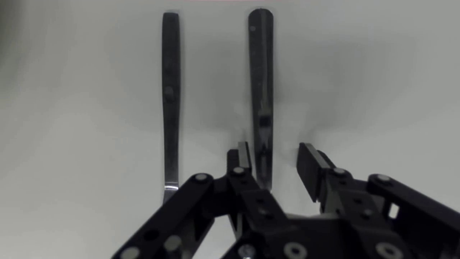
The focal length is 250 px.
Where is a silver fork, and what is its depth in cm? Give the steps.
Position in the image: (262, 83)
Endpoints: (251, 99), (273, 99)
Apparent size = 273 - 251 = 22 px
Real size ≈ 1.4 cm
Depth = focal length × real size / apparent size = 250 × 1.4 / 22 = 15.9 cm
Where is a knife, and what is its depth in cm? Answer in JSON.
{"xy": [171, 100], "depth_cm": 16.1}
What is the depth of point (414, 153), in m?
0.167
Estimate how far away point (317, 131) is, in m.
0.165
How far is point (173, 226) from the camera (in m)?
0.086
